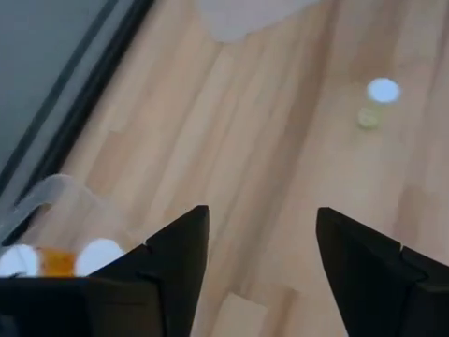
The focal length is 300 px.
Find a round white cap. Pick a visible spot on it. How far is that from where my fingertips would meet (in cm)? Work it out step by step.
Where the fingertips would meet: at (268, 224), depth ≈ 11.0 cm
Round white cap: at (102, 252), depth ≈ 25.8 cm
Forward = object depth - fingertip depth = 25.8 - 11.0 = 14.8 cm
Right of the fingertips ≈ -12.8 cm
Down from the fingertips ≈ 5.0 cm
Total distance = √(forward² + right² + down²) = √(14.8² + (-12.8)² + 5.0²) = 20.2 cm
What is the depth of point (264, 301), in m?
0.292
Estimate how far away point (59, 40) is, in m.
0.475
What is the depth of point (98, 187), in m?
0.358
